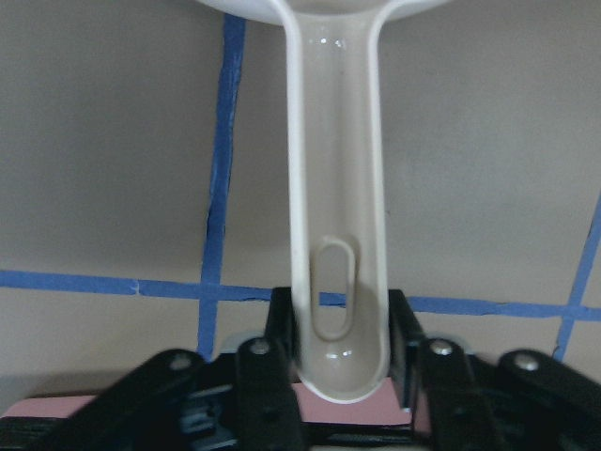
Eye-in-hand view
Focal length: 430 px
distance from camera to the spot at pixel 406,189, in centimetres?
~24.1 centimetres.

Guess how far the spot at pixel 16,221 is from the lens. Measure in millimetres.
~214 millimetres.

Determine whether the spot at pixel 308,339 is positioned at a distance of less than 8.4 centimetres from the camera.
No.

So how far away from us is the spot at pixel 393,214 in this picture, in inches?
~9.6 inches.

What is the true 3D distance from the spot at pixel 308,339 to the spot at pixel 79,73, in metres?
~0.168 metres.

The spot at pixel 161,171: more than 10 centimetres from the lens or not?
Yes.

